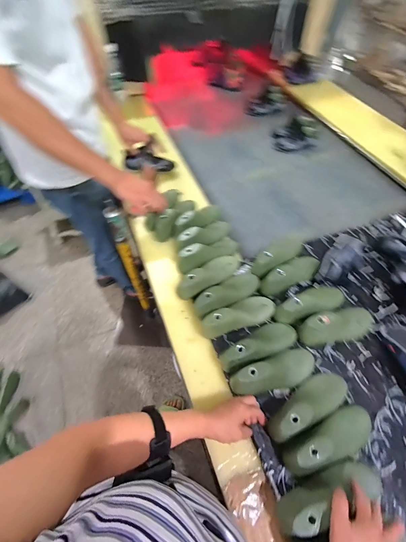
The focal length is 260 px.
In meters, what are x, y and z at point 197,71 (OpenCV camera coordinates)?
(-0.033, -1.134, 1.489)

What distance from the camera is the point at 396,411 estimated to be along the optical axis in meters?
0.54

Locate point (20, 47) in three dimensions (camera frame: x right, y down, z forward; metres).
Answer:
(-0.391, -0.478, 0.562)

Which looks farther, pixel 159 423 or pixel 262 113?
pixel 262 113

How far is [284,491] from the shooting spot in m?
0.46

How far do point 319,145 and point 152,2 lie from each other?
98.7cm

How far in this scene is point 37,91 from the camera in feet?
2.11

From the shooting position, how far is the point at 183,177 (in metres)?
0.97

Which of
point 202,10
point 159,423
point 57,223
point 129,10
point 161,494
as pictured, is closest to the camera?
point 161,494

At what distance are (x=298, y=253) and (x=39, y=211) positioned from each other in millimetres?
1675

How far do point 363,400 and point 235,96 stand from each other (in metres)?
1.74

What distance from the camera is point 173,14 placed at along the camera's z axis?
4.054 ft

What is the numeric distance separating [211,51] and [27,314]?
1.75 metres

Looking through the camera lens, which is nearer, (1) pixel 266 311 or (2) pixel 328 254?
(1) pixel 266 311

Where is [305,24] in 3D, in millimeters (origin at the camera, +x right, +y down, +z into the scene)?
(576, -1380, 1468)

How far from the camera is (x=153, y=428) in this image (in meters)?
0.39

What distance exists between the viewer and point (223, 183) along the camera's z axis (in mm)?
1032

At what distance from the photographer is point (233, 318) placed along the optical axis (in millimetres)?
589

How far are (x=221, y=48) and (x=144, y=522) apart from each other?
1888 millimetres

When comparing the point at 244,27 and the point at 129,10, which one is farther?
the point at 244,27

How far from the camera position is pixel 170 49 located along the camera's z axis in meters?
1.32

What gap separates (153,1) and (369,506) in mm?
1813

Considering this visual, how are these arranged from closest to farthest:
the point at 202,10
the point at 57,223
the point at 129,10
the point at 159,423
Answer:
the point at 159,423
the point at 129,10
the point at 202,10
the point at 57,223
